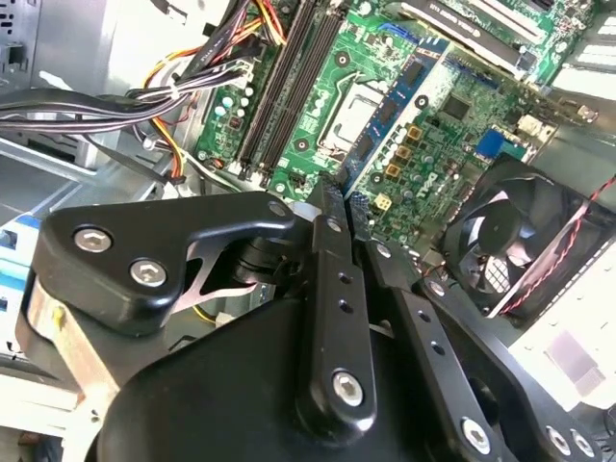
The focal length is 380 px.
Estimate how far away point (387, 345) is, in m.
0.09
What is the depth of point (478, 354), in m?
0.09
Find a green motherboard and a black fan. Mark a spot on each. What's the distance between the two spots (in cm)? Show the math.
Green motherboard: at (424, 170), depth ~ 34.4 cm
Black fan: at (507, 233), depth ~ 25.4 cm
Gap in the image plane ~ 6.2 cm
Depth gap = 34.4 - 25.4 = 9.0 cm
Total distance = sqrt(gap in the image plane**2 + depth gap**2) = sqrt(6.2**2 + 9.0**2) = 10.9 cm
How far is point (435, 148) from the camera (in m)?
0.34
